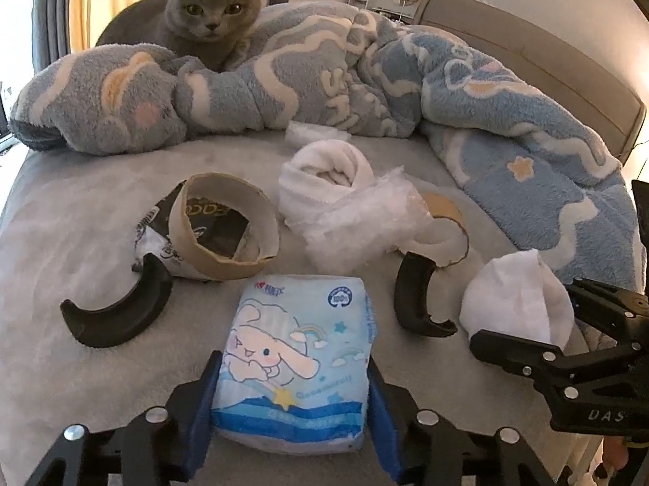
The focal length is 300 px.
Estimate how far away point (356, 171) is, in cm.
16.3
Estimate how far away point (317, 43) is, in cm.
25.2
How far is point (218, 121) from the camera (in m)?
0.251
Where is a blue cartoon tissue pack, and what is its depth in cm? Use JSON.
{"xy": [291, 391], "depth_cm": 9.7}
